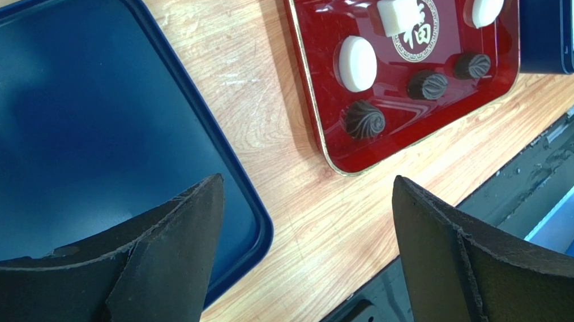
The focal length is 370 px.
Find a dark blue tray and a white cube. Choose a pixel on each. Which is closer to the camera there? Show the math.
Dark blue tray: at (84, 136), depth ≈ 18.4 cm
White cube: at (398, 9), depth ≈ 26.3 cm
Comparison: 18.4 < 26.3
Closer to the camera: dark blue tray
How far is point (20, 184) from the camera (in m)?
0.17
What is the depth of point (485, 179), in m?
0.40
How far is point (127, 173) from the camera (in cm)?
19.7
